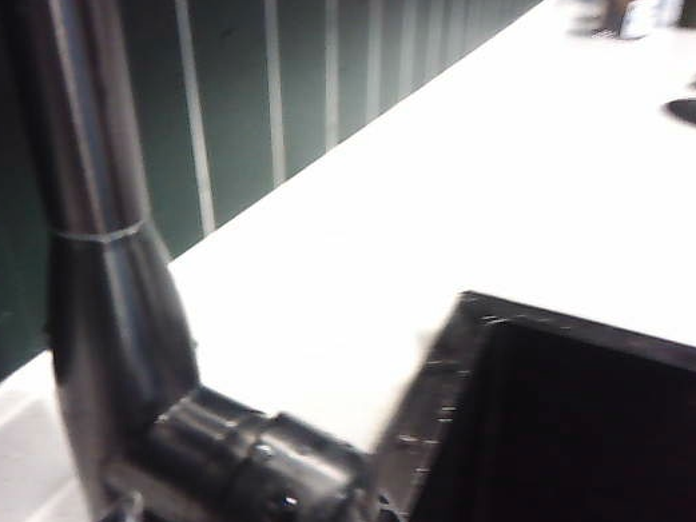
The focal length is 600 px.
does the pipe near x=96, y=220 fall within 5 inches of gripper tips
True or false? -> True.
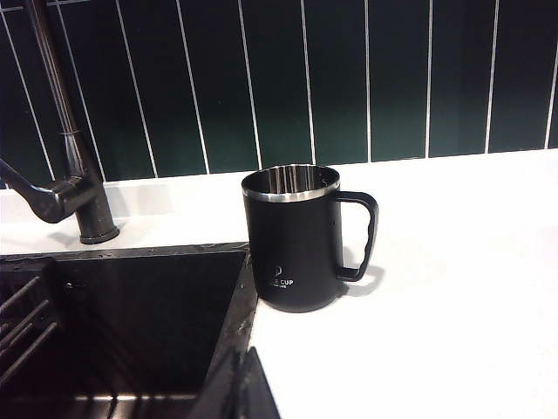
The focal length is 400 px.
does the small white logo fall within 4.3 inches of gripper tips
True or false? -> False.
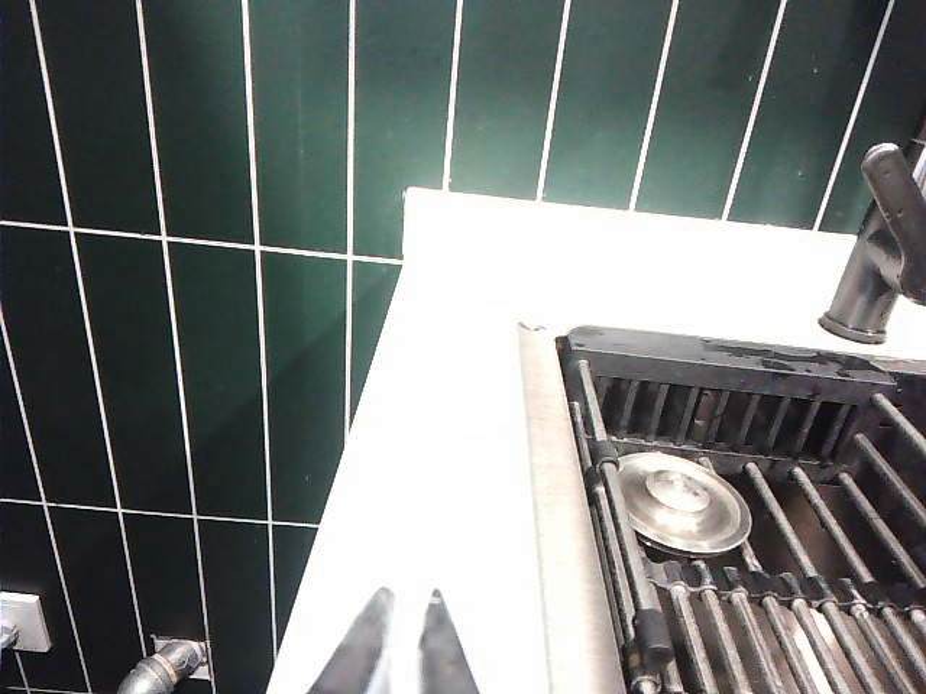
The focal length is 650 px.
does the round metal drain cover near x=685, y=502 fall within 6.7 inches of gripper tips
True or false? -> False.
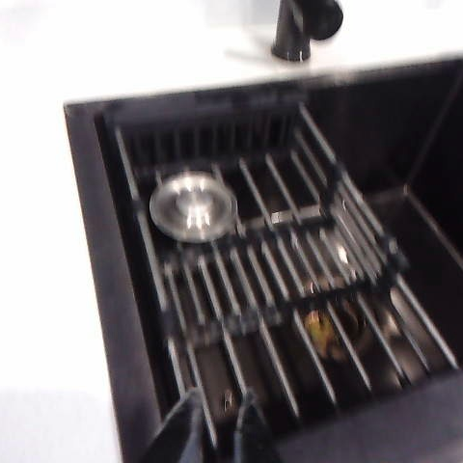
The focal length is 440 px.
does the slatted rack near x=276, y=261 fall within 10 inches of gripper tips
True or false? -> False.
